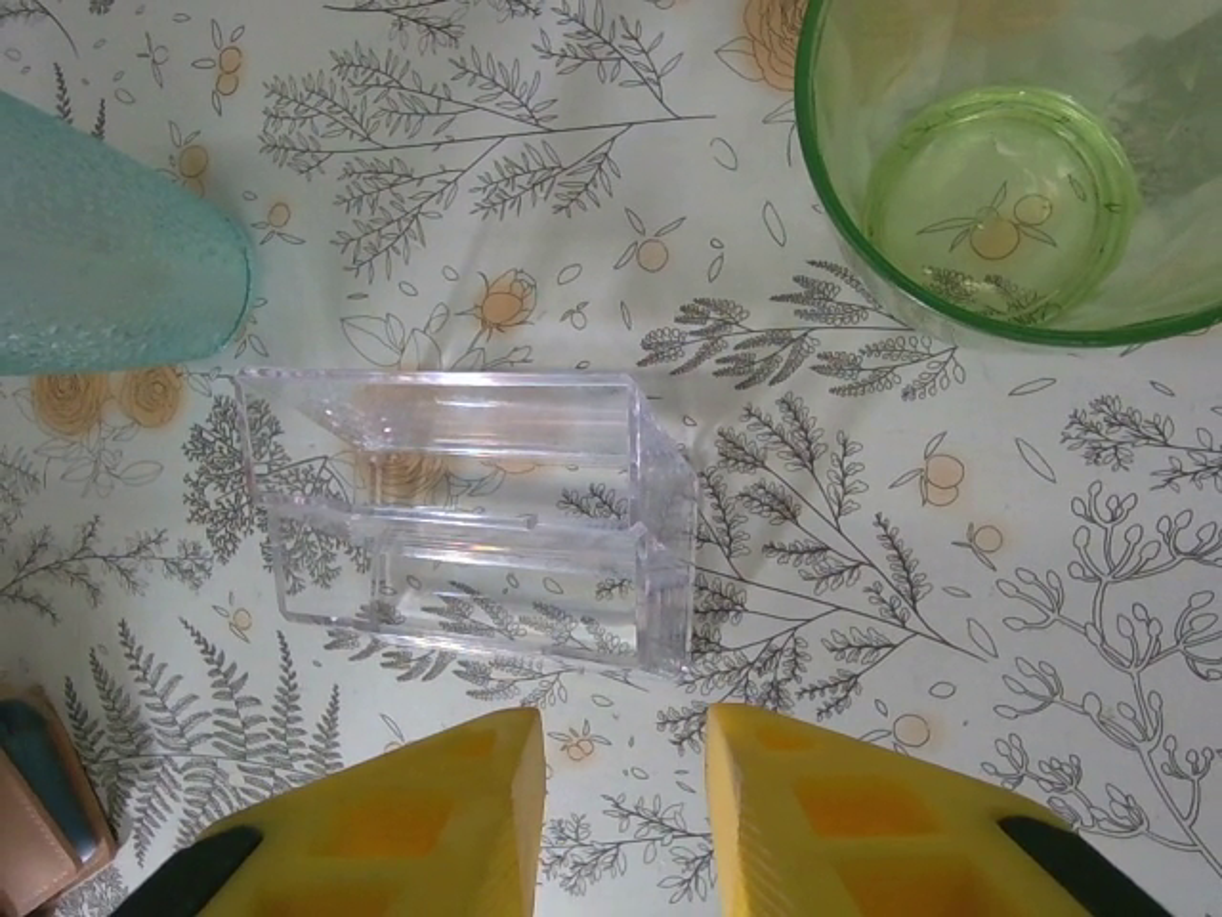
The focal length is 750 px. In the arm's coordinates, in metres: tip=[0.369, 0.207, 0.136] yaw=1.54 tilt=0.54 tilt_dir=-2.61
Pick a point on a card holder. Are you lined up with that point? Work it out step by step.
Card holder: pixel (37, 820)
Going straight down, the gripper lands at: (752, 590)
Offset right in the picture ≈ -0.253 m
Offset up in the picture ≈ -0.088 m
Picture right, in the arm's axes = (cos(yaw), sin(yaw)) = (cos(1.54), sin(1.54)) = (0.031, 1.000)
Picture up, in the arm's axes = (-sin(yaw), cos(yaw)) = (-1.000, 0.031)
Move = offset right * picture right + offset up * picture up = -0.253 * (0.031, 1.000) + (-0.088) * (-1.000, 0.031) = (0.080, -0.256) m
Goal = tip + move = (0.369, 0.207) + (0.080, -0.256) = (0.449, -0.049) m
Length of the move = sqrt(0.080^2 + (-0.256)^2) = 0.268 m
Lined up (within 0.02 m)? 0.268 >= 0.02, so no
